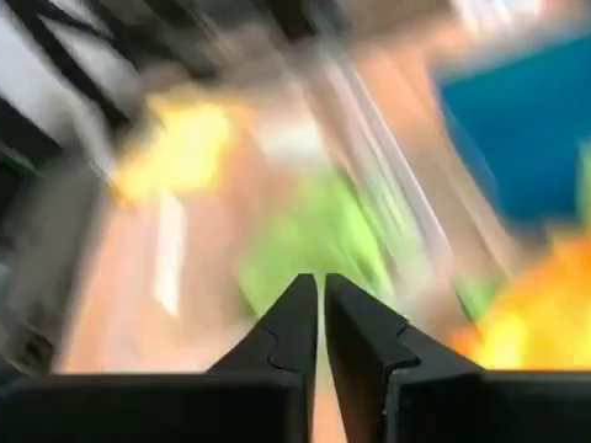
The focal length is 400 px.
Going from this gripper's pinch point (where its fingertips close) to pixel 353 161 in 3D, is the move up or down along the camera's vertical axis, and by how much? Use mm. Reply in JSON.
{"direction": "up", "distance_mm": 86}

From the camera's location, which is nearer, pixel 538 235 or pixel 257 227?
pixel 538 235

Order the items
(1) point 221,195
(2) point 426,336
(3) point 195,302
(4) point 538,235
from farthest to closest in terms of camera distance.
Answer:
1. (1) point 221,195
2. (3) point 195,302
3. (4) point 538,235
4. (2) point 426,336

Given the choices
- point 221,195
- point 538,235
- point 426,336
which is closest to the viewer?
point 426,336

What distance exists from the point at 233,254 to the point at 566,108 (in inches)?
14.40

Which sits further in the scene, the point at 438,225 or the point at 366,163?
the point at 366,163

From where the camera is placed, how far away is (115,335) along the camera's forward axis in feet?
1.359

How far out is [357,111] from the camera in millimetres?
515

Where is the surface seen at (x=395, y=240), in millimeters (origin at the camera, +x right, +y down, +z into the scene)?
(92, 18, 371)

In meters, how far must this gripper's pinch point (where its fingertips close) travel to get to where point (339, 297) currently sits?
0.021

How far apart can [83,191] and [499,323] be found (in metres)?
0.606

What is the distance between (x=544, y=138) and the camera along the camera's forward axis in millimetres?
386

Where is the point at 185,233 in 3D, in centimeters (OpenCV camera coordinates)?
(-13.2, 1.4, 47.7)

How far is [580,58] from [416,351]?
49.3cm

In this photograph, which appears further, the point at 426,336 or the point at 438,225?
the point at 438,225

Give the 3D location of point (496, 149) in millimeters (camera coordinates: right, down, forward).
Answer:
(198, -71, 400)

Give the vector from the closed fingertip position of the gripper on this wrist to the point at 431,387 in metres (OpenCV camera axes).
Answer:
(0.008, 0.001, -0.062)

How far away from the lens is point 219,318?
38.3 centimetres

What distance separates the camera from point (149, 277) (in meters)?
0.451

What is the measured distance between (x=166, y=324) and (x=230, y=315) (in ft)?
0.239

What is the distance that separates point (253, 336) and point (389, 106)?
18.69 inches

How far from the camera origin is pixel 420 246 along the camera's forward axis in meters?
0.360

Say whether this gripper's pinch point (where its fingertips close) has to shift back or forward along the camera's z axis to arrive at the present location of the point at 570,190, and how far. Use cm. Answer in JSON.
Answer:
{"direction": "forward", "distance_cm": 19.9}

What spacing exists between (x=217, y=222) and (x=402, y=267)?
0.731ft

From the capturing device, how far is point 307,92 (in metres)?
0.582

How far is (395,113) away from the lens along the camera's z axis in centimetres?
48.6

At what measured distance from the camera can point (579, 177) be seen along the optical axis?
0.960 feet
